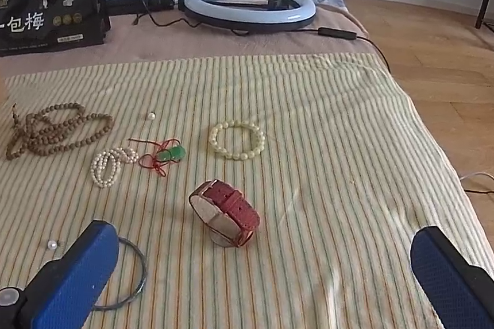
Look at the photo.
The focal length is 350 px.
grip width for the red watch near (x=231, y=220): 2.3 in.
more distant of the red watch near (x=231, y=220) / the black snack bag near (x=49, y=6): The black snack bag.
the red watch near (x=231, y=220) distance from the black snack bag near (x=49, y=6): 19.3 in.
